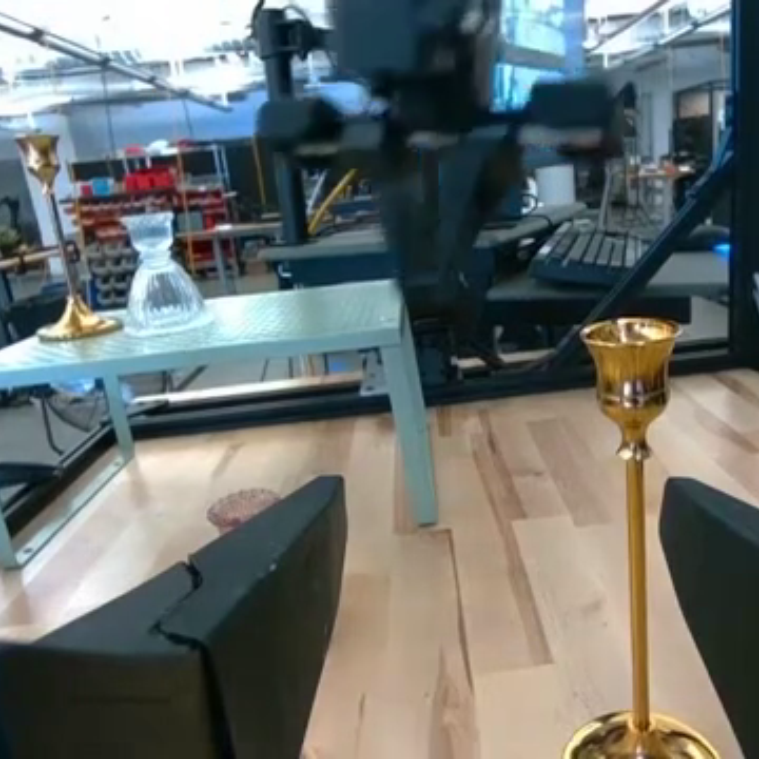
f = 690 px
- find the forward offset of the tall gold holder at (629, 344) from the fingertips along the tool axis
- For the fingertips to be even with the tall gold holder at (629, 344), the arm must advance 10.3 centimeters.
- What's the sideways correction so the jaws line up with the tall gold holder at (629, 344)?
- Measured left/right from the fingertips, the tall gold holder at (629, 344) sits 4.6 centimeters right.
